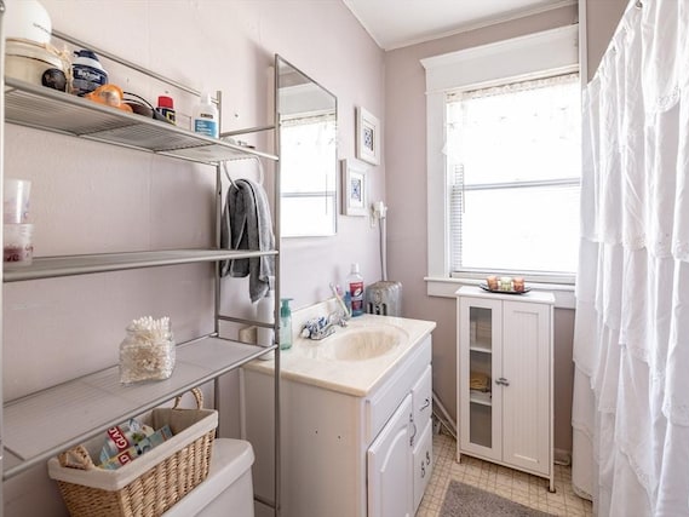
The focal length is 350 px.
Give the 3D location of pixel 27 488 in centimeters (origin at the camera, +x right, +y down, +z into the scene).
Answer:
(-66, 48, 74)

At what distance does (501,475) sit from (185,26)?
241 centimetres

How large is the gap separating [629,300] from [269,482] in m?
1.29

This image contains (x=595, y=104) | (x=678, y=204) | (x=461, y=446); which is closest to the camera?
(x=678, y=204)

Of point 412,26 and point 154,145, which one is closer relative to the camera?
point 154,145

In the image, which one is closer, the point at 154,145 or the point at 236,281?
the point at 154,145

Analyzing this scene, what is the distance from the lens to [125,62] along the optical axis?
865mm

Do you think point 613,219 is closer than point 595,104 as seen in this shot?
Yes

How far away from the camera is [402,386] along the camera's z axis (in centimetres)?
134

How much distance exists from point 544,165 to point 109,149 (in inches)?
82.1

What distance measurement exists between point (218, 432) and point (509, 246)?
184cm

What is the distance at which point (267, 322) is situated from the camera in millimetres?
1202

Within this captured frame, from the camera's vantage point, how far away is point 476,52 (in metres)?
2.05

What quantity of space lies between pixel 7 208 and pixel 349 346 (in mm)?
1293

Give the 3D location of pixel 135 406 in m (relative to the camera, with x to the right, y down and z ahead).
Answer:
(-0.40, 0.28, 0.67)

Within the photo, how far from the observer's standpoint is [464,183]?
2.20 meters

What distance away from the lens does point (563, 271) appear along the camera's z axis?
6.44 ft

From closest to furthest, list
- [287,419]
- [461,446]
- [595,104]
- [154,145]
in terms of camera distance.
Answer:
[154,145] < [287,419] < [595,104] < [461,446]

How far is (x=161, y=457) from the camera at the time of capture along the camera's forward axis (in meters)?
0.73

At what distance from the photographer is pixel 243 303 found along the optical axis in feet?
4.16

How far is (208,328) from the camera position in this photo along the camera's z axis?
1.15m

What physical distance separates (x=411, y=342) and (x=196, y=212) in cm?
96

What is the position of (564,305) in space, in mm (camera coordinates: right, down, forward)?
(1245, 267, 1905)
